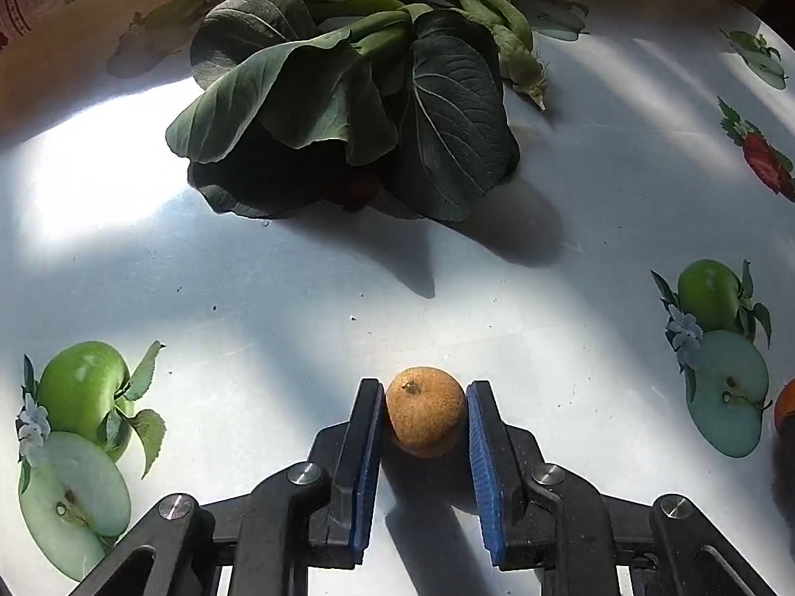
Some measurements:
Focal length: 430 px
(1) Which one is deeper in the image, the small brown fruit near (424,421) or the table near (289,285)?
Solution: Between the table near (289,285) and the small brown fruit near (424,421), the more distant from the lens is the table.
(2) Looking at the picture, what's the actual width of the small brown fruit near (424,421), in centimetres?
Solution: From the image, the width of the small brown fruit near (424,421) is estimated at 2.1 cm.
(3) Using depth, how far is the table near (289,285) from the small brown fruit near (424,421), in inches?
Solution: Straight-line distance, the table near (289,285) to the small brown fruit near (424,421): 2.7 in.
